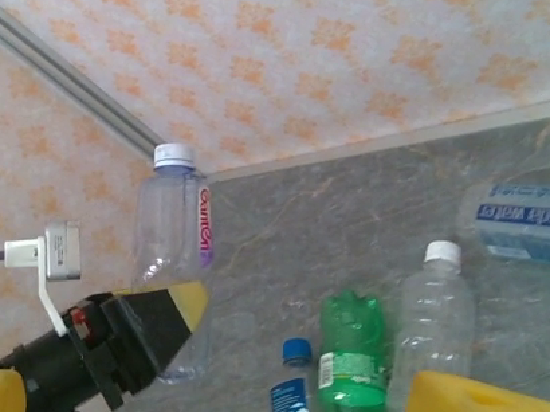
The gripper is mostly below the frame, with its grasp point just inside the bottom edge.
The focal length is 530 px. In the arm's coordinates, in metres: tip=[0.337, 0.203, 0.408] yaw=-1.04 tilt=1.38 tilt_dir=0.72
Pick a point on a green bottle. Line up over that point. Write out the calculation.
Green bottle: pixel (350, 393)
Going straight down, the gripper lands: below the picture
Offset right in the picture: about -0.144 m
Offset up in the picture: about 0.184 m
Picture right, in the arm's axes = (cos(yaw), sin(yaw)) = (cos(-1.04), sin(-1.04)) = (0.506, -0.862)
Picture up, in the arm's axes = (-sin(yaw), cos(yaw)) = (0.862, 0.506)
Move = offset right * picture right + offset up * picture up = -0.144 * (0.506, -0.862) + 0.184 * (0.862, 0.506) = (0.086, 0.217) m
Goal = tip + move = (0.337, 0.203) + (0.086, 0.217) = (0.423, 0.420) m
Length of the move = sqrt(0.086^2 + 0.217^2) = 0.233 m
Already lined up (within 0.02 m)? 0.233 >= 0.02, so no
